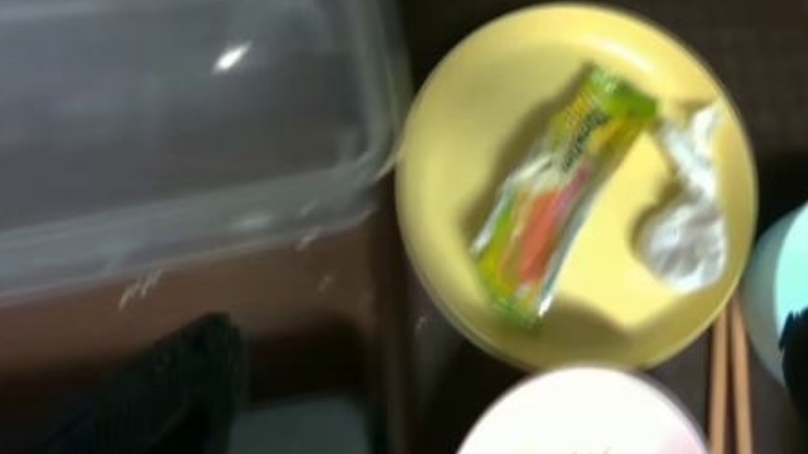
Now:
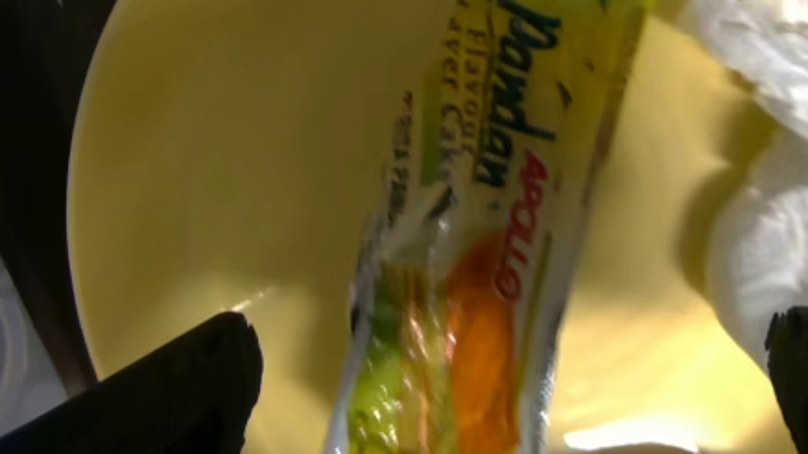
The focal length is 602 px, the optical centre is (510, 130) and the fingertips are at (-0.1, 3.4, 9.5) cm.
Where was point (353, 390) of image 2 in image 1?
[490, 226]
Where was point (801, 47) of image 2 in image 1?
[700, 159]
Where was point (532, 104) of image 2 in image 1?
[589, 145]
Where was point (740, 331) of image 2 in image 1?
[648, 262]
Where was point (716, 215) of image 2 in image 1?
[647, 219]
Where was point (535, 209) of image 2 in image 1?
[577, 187]
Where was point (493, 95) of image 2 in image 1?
[577, 137]
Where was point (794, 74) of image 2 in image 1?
[694, 168]
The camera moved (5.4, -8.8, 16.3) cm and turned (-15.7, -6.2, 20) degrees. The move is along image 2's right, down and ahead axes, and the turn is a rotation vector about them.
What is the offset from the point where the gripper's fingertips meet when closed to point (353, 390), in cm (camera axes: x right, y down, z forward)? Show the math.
Same point in image 1: (490, 226)
Lens distortion: small
Without the rotation = (490, 226) rotated by (15.7, 6.2, -20) degrees = (560, 53)
Shift in y = 53 - 390 = -337 px
Pixels from centre = 53 - 130 = -77 px
Depth = (focal length * move down - pixels from centre * move ahead) / shift = (602 * (-8.8) - (-77) * 16.3) / (-337) = (-5297.6 - (-1255.1)) / (-337) = -4042.5 / (-337) = 12.0 cm
Right of the camera = (x - centre x) * depth / focal length = (353 - 510) * 12.0 / 602 = -3.1 cm
Down from the camera = (y - centre y) * depth / focal length = (390 - 130) * 12.0 / 602 = 5.2 cm
Offset = (right, down, depth) - fingertips = (-3.1, 5.2, 12.0) - (-0.1, 3.4, 9.5) = (-3.0, 1.8, 2.5) cm
Between the fingers? no
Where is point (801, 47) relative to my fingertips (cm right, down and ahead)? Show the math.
Same point in image 1: (700, 159)
Lens distortion: small
Without the rotation = (700, 159) rotated by (15.7, 6.2, -20) degrees = (751, -93)
Shift in y = -93 - 47 = -140 px
Pixels from centre = -93 - 130 = -223 px
Depth = (focal length * move down - pixels from centre * move ahead) / shift = (602 * (-8.8) - (-223) * 16.3) / (-140) = (-5297.6 - (-3634.9)) / (-140) = -1662.7 / (-140) = 11.9 cm
Right of the camera = (x - centre x) * depth / focal length = (801 - 510) * 11.9 / 602 = 5.8 cm
Down from the camera = (y - centre y) * depth / focal length = (47 - 130) * 11.9 / 602 = -1.6 cm
Offset = (right, down, depth) - fingertips = (5.8, -1.6, 11.9) - (-0.1, 3.4, 9.5) = (5.9, -5.0, 2.4) cm
Between the fingers? no
